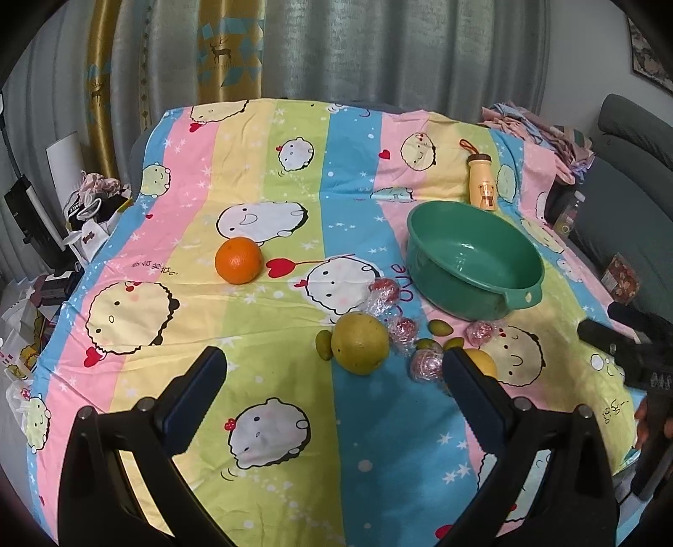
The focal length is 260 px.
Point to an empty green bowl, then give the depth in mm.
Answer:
(473,264), 384 mm

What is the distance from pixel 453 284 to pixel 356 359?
0.431 ft

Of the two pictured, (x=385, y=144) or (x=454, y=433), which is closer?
(x=454, y=433)

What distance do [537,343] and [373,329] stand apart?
24.5 centimetres

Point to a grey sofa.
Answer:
(630,177)

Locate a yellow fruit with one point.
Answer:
(484, 362)

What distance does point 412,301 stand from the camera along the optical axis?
1.059 feet

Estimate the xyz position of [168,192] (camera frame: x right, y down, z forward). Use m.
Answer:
(-0.386, -0.189, 0.474)

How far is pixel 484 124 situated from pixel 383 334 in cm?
83.1

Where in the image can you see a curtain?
(336,50)

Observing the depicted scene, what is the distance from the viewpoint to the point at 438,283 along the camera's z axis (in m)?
0.274

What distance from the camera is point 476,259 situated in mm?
388

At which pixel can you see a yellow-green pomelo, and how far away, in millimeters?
[360,343], 220 millimeters

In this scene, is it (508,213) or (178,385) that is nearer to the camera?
(178,385)

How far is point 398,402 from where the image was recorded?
8.58 inches

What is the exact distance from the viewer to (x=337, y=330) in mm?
237

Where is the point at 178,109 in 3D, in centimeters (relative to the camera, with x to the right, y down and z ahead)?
(-40.1, -41.8, 45.8)

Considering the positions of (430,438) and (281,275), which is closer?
(430,438)

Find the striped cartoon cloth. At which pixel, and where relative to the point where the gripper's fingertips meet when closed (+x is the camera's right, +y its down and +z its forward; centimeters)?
(269, 420), offset (-6.0, 9.5, 6.7)

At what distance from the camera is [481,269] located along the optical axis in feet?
1.231

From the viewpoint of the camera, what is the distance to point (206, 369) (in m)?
0.087

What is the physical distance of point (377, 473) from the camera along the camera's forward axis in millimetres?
163

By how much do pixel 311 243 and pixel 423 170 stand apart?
337mm
